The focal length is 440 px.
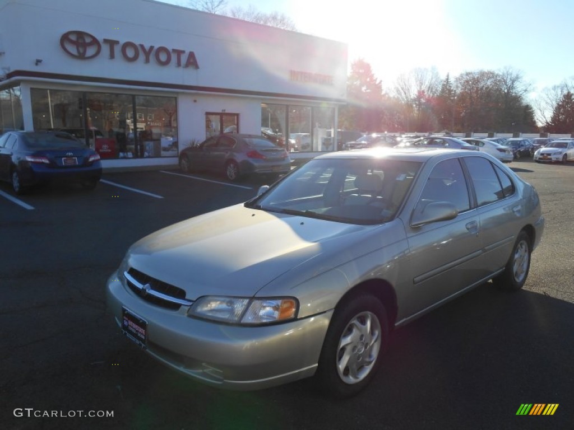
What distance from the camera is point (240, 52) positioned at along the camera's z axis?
1916 centimetres

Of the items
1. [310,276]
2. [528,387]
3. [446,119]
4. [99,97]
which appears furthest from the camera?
[446,119]

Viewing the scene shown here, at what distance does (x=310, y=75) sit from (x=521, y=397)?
2070cm

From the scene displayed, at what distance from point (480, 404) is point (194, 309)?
6.28 feet

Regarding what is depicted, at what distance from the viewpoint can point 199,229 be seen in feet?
11.3

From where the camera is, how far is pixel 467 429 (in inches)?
102

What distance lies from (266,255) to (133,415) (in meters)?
1.26

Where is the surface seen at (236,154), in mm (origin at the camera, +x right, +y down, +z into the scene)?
(-1548, -1856, 13484)

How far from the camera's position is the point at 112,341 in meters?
3.57

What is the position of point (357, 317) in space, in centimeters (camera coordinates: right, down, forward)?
(45, 66, 284)

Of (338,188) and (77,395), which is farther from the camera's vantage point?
(338,188)

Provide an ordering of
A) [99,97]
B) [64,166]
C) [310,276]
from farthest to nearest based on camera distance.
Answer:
1. [99,97]
2. [64,166]
3. [310,276]

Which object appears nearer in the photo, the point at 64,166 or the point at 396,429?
the point at 396,429

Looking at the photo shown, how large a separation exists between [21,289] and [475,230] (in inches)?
177

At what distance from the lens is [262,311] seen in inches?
95.8

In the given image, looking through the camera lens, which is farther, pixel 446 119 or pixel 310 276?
pixel 446 119

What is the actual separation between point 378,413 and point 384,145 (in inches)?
1140

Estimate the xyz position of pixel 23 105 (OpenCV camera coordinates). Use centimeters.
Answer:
(-866, -360, 1451)

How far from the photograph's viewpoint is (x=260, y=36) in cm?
1984

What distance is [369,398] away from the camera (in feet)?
9.48

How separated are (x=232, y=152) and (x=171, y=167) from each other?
5.07m

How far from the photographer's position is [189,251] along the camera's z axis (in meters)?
2.95

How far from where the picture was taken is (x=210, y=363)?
240cm
